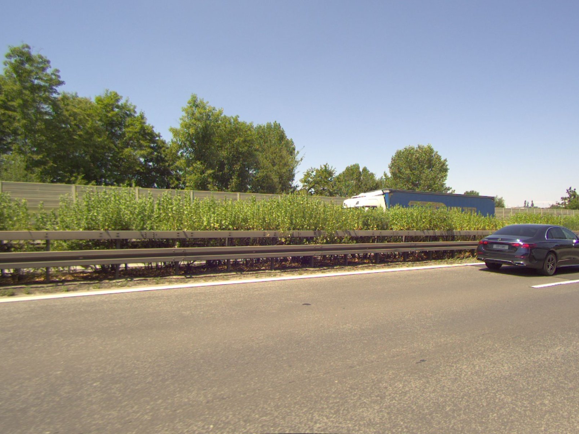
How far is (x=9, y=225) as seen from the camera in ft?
25.0

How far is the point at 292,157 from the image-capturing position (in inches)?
1546

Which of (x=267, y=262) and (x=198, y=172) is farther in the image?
(x=198, y=172)

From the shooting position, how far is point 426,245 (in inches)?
508

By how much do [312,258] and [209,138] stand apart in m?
26.2

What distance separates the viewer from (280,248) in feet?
33.2

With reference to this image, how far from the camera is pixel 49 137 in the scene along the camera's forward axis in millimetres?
30658

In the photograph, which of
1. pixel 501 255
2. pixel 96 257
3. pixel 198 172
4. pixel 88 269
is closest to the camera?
pixel 96 257

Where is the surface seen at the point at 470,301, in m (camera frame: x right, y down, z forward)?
(3.40, 1.52, 6.54)

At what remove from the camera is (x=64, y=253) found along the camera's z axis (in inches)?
300

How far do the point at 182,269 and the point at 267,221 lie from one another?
8.69 ft

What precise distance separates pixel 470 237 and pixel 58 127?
109ft

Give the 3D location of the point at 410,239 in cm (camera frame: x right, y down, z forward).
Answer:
(428, 76, 1246)

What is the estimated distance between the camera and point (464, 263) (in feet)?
31.2

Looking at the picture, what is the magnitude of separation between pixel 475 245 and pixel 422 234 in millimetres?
4406

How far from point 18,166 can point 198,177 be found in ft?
43.2

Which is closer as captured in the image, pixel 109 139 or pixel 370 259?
pixel 370 259

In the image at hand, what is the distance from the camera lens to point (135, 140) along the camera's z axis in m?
36.5

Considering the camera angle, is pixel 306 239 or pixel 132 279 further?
pixel 306 239

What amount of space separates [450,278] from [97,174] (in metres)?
37.6

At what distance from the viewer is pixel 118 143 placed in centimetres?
3525

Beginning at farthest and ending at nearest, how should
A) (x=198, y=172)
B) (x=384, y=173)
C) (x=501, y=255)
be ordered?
(x=384, y=173)
(x=198, y=172)
(x=501, y=255)

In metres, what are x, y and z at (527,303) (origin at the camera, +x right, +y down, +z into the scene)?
(4.29, 1.51, 6.27)
